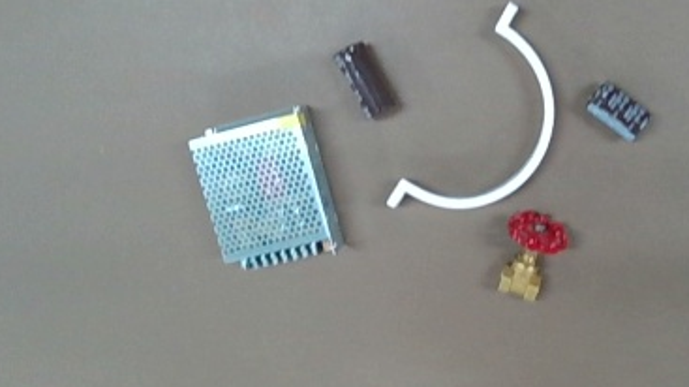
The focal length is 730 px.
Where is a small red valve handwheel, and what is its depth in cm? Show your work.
Pixel: (537, 232)
Edge pixels: (507, 224), (568, 241)
Size in pixels = sqrt((568 - 507)**2 + (241 - 224)**2) = 63 px
True size ~ 5.3 cm
Depth = focal length * true size / size in pixels = 730 * 5.3 / 63 = 61.4 cm
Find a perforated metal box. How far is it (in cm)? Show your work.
Pixel: (261, 173)
Edge pixels: (247, 121), (284, 261)
Size in pixels = sqrt((284 - 247)**2 + (261 - 121)**2) = 145 px
True size ~ 12.4 cm
Depth = focal length * true size / size in pixels = 730 * 12.4 / 145 = 62.4 cm
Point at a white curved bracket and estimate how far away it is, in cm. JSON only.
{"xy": [408, 188], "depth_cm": 62.3}
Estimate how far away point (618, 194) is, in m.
0.63
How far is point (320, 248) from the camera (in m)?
0.63
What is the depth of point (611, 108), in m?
0.59
